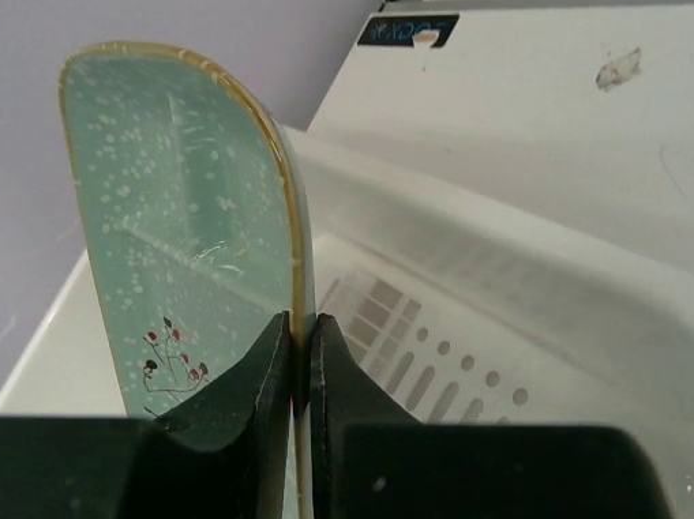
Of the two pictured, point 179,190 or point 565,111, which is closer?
point 179,190

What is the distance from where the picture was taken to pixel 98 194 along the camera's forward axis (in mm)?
201

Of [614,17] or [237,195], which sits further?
[614,17]

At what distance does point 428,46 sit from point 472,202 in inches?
13.24

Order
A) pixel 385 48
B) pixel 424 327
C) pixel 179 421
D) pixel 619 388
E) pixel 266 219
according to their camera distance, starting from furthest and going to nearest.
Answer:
pixel 385 48 > pixel 424 327 > pixel 619 388 > pixel 266 219 > pixel 179 421

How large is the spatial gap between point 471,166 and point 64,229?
0.34 metres

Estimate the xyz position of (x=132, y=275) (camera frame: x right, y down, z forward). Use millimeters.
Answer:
(-89, 7, 217)

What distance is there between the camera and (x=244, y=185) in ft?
0.53

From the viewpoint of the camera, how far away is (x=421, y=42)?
1.562 ft

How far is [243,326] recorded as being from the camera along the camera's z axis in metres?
0.19

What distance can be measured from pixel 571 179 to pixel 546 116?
0.06 meters

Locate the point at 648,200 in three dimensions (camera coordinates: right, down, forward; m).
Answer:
(0.173, -0.034, 0.311)

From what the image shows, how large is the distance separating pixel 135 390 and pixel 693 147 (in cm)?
32.6

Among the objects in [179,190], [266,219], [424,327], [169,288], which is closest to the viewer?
[266,219]

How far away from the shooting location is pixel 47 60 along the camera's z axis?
0.39 m

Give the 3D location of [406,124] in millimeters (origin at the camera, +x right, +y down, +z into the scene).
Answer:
(50, -112, 449)

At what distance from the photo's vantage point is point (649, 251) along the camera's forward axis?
0.30 metres

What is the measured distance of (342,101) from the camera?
0.51 m

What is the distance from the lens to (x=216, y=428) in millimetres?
72

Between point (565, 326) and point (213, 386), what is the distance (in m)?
0.24

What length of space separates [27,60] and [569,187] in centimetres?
39.3

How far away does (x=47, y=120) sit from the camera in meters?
0.41

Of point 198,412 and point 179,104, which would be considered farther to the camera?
point 179,104
